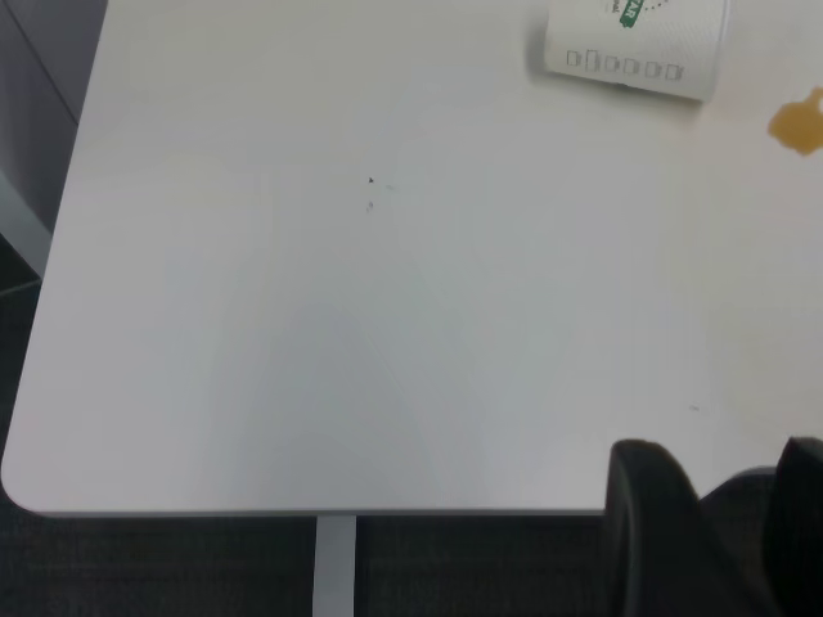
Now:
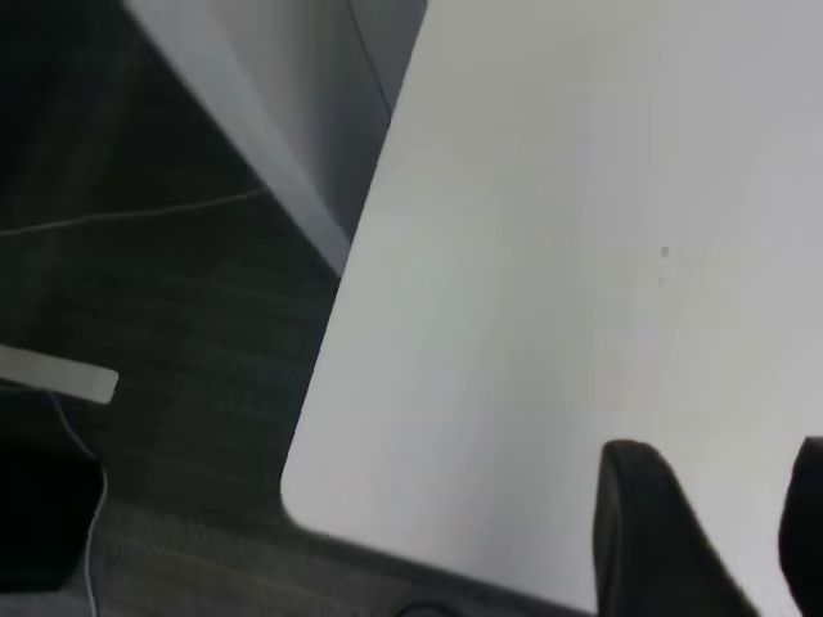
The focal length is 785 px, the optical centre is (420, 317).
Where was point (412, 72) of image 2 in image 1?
[102, 57]
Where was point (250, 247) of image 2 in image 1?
out of view
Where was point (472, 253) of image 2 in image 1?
[188, 209]
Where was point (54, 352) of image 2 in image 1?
out of view
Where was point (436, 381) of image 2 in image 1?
[166, 333]
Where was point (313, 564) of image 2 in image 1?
out of view
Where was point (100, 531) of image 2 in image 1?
out of view
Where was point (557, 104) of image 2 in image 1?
[252, 70]
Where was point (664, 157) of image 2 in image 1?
[357, 103]
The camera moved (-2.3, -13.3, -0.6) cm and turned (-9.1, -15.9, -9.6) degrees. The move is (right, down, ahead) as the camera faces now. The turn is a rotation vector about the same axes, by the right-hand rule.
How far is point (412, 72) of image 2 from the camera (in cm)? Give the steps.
In image 1: (102, 57)
Lens distortion: small
With the camera's turn undone = (102, 57) rotated by (9.1, 15.9, 9.6) degrees = (379, -101)
Parallax in y = -101 - 72 = -173 px
Pixels from centre = -101 - 317 = -418 px
Depth = (focal length * move down - pixels from centre * move ahead) / parallax = (785 * (-13.3) - (-418) * (-0.6)) / (-173) = (-10440.5 - 250.8) / (-173) = -10691.3 / (-173) = 61.8 cm
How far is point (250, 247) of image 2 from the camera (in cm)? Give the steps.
In image 1: out of view, so can't triangulate
Depth by eye ≈ 161.8 cm
